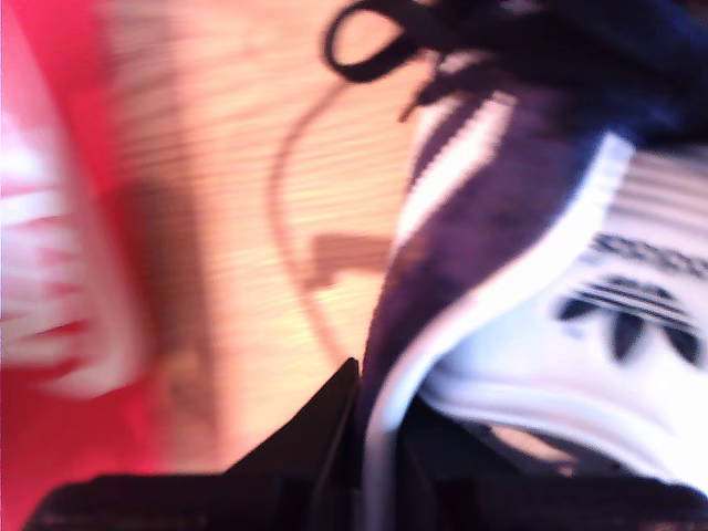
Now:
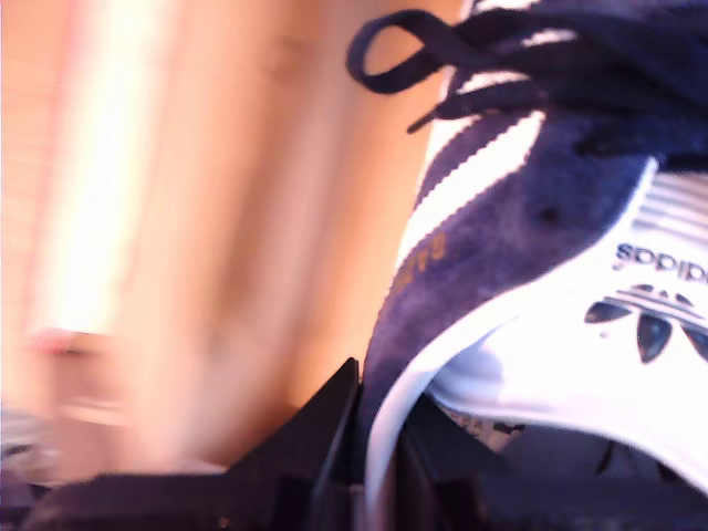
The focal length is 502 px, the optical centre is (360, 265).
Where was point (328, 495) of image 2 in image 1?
on the gripper
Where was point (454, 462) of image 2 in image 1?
on the gripper
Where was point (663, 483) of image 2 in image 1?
on the gripper
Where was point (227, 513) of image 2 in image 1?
on the gripper
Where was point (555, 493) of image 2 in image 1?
on the gripper
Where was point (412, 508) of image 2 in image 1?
on the gripper
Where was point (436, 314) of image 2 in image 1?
moved
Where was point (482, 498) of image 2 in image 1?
on the gripper
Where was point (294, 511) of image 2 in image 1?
on the gripper
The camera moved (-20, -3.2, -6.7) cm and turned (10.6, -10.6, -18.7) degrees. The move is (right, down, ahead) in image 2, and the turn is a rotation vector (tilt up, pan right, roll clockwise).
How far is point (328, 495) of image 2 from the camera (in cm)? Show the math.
In image 1: it moves with the camera, so can't triangulate
Depth: about 8.5 cm
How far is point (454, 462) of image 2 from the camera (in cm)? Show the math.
In image 1: it moves with the camera, so can't triangulate
Depth: about 8.2 cm
